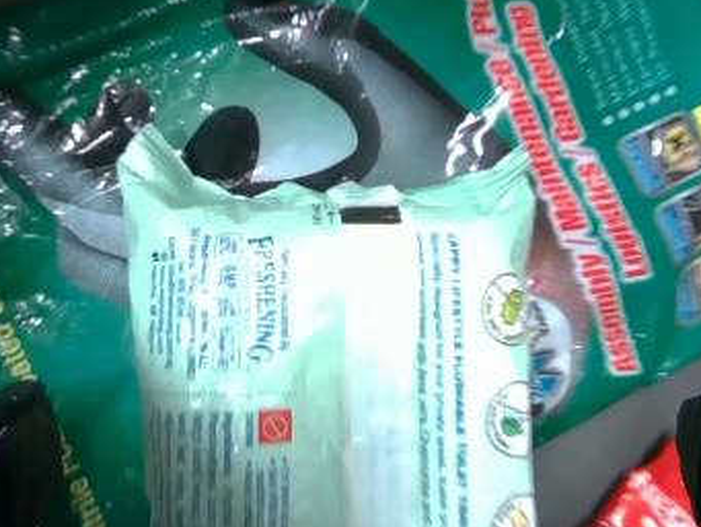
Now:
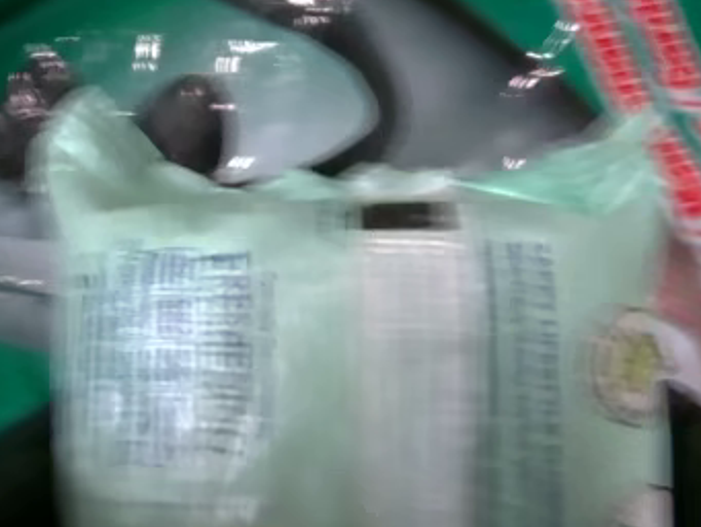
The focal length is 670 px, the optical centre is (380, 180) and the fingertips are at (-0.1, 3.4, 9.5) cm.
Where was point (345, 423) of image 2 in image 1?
[335, 342]
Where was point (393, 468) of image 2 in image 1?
[364, 370]
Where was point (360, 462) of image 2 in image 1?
[344, 366]
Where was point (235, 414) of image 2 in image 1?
[265, 336]
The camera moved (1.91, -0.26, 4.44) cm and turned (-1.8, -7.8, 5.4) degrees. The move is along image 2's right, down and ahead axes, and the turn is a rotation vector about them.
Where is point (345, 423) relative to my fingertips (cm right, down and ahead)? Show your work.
Same point in image 1: (335, 342)
Lens distortion: small
Without the rotation = (335, 342) rotated by (1.8, 7.8, -5.4) degrees = (441, 319)
Parallax in y = 319 − 423 = -104 px
Pixels from centre = 319 − 180 = 139 px
Depth = (focal length × move down − pixels from centre × move ahead) / parallax = (670 × (-0.26) − 139 × 4.44) / (-104) = (-174.2 − 617.16) / (-104) = -791.36 / (-104) = 7.6 cm
Right of the camera = (x − centre x) × depth / focal length = (345 − 380) × 7.6 / 670 = -0.4 cm
Down from the camera = (y − centre y) × depth / focal length = (423 − 180) × 7.6 / 670 = 2.8 cm
From the fingertips = (right, down, depth) − fingertips = (-0.4, 2.8, 7.6) − (-0.1, 3.4, 9.5) = (-0.3, -0.6, -1.9) cm
Is that point where the fingertips would close? maybe
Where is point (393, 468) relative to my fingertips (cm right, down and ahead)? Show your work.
Same point in image 1: (364, 370)
Lens distortion: small
Without the rotation = (364, 370) rotated by (1.8, 7.8, -5.4) degrees = (472, 345)
Parallax in y = 345 − 468 = -123 px
Pixels from centre = 345 − 180 = 165 px
Depth = (focal length × move down − pixels from centre × move ahead) / parallax = (670 × (-0.26) − 165 × 4.44) / (-123) = (-174.2 − 732.6) / (-123) = -906.8 / (-123) = 7.4 cm
Right of the camera = (x − centre x) × depth / focal length = (393 − 380) × 7.4 / 670 = 0.1 cm
Down from the camera = (y − centre y) × depth / focal length = (468 − 180) × 7.4 / 670 = 3.2 cm
From the fingertips = (right, down, depth) − fingertips = (0.1, 3.2, 7.4) − (-0.1, 3.4, 9.5) = (0.2, -0.2, -2.1) cm
Is that point where the fingertips would close? maybe
